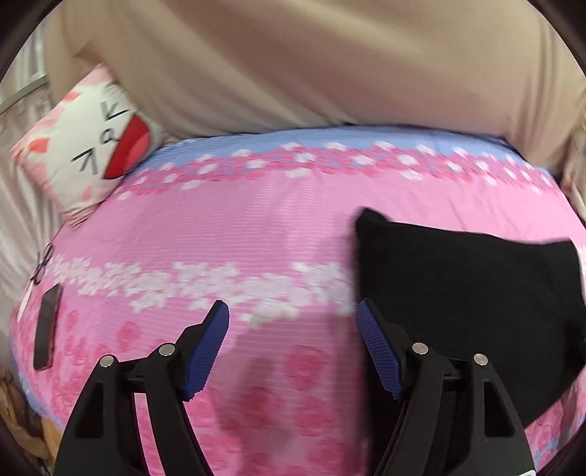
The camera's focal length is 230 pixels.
the depth at the pink flowered bed @ <227, 234>?
a) 18 inches
b) 6 inches
c) 11 inches
-> c
the depth at the beige curtain @ <293, 61>?
a) 22 inches
b) 12 inches
-> b
the depth at point <315, 303>?
a) 8 inches
b) 12 inches
c) 31 inches
d) 20 inches
-> a
the depth at point <323, 429>?
a) 8 inches
b) 5 inches
-> b
the depth at point <373, 175>?
a) 13 inches
b) 25 inches
c) 7 inches
-> a
